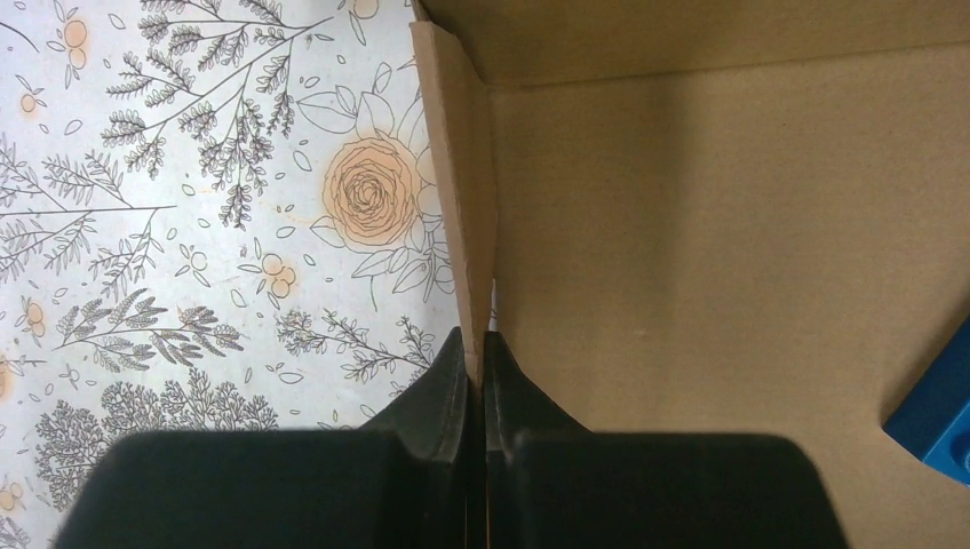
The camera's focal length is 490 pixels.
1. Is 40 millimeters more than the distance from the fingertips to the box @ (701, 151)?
Nope
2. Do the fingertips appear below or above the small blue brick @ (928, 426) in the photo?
The fingertips appear above the small blue brick @ (928, 426) in the photo.
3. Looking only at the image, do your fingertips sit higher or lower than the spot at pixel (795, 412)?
In the image, the fingertips appear higher than the spot at pixel (795, 412).
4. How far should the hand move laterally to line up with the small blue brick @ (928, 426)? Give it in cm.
About 11.5 centimeters right, I think.
